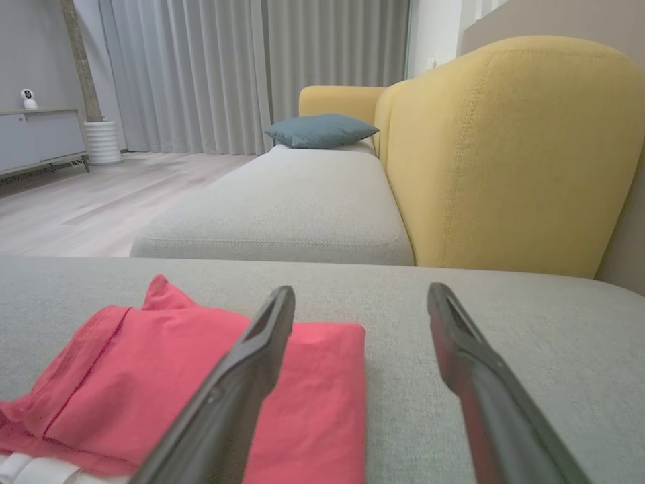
- In terms of depth, which comes first from the camera: the surface at 99,68 or the blue pillow at 319,130?
(1) the surface at 99,68
(2) the blue pillow at 319,130
- 2
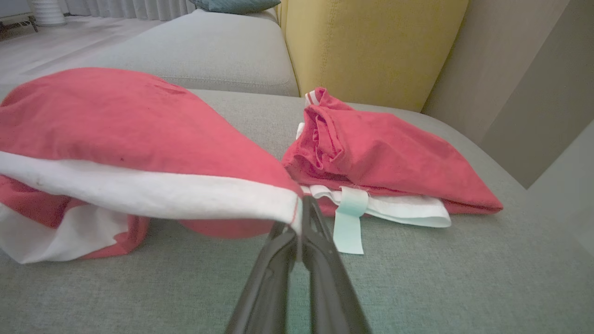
- In terms of depth, which comes first from the camera: the red garment at 139,120 or the surface at 402,272?
(1) the surface at 402,272
(2) the red garment at 139,120
- 2
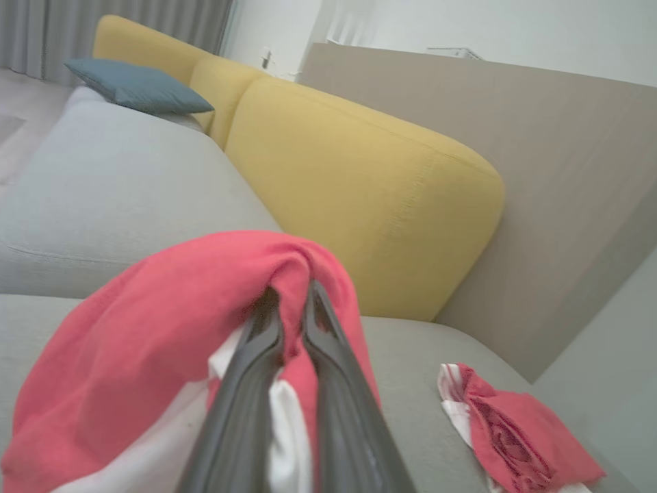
- In terms of depth, which comes first from the camera: the surface at 469,72 or the blue cushion at 137,86?
(1) the blue cushion at 137,86
(2) the surface at 469,72
- 2
